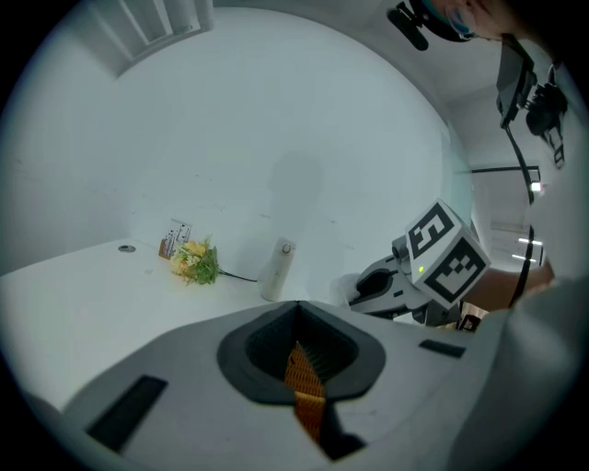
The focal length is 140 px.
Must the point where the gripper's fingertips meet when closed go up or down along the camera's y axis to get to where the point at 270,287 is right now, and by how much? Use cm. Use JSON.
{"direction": "down", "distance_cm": 10.6}

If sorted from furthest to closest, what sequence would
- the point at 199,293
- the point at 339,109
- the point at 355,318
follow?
the point at 339,109, the point at 199,293, the point at 355,318

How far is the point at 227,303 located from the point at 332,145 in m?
0.664

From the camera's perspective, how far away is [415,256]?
0.111 m

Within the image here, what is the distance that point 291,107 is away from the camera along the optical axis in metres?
0.447

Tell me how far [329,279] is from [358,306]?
0.426 m

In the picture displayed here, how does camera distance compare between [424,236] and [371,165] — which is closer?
[424,236]

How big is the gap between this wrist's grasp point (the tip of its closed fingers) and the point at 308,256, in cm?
43.2

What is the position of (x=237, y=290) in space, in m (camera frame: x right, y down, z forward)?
(-0.179, 0.175, 0.397)

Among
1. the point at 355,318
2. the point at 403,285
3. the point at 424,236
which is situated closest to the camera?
the point at 355,318

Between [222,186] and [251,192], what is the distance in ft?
0.352

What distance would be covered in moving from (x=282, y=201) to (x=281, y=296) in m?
0.336

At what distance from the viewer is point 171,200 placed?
1.303 feet

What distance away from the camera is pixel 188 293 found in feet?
0.933

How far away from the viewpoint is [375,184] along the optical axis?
57.2 cm

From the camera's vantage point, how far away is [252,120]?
1.396 feet

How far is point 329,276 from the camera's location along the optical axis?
0.572 metres

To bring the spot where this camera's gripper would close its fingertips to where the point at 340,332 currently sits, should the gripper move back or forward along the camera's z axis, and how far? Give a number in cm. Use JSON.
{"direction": "back", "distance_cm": 5.2}

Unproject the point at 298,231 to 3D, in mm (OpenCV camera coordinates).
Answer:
(12, -11, 518)

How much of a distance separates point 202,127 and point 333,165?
53.5 centimetres

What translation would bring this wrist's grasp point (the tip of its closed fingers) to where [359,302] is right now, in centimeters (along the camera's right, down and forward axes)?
(7.9, 3.9, 5.8)

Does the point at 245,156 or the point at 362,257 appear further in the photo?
the point at 362,257

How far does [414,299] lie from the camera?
10.9cm

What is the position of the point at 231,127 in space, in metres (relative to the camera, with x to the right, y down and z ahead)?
(-0.236, -0.396, 0.412)

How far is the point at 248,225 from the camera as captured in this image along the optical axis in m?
0.474

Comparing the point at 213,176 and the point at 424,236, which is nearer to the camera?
the point at 424,236

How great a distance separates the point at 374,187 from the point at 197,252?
74.4cm
